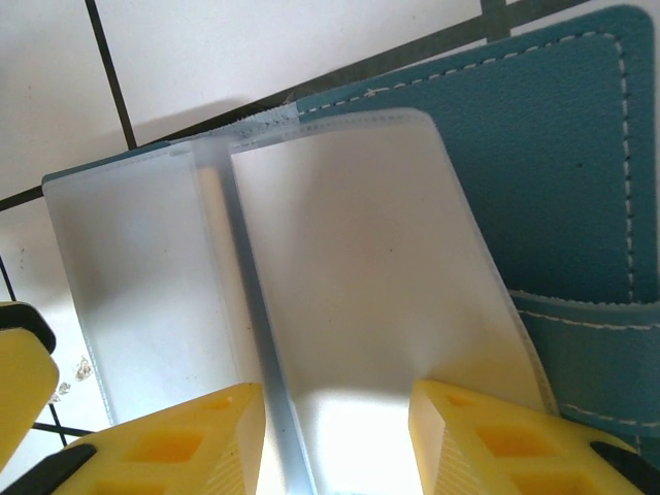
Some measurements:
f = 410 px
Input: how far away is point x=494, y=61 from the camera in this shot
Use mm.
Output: 68 mm.
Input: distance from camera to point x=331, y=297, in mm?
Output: 84 mm.
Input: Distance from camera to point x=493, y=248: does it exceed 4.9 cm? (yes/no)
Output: Yes.
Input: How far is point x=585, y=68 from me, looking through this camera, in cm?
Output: 6.2 cm.
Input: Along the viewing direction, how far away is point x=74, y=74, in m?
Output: 0.122 m.
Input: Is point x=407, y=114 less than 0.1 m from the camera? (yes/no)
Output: Yes.
